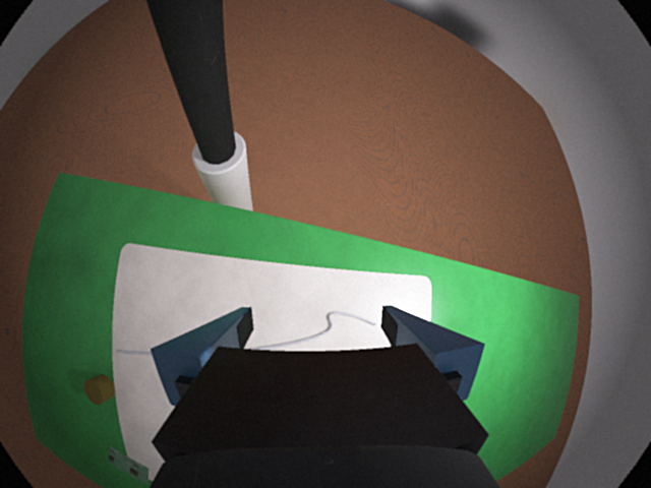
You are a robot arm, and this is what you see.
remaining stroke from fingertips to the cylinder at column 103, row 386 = 3.9 centimetres
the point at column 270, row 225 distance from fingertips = 22.3 centimetres
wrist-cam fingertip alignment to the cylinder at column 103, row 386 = 32.4 centimetres left and 16.7 centimetres down
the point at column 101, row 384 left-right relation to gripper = left
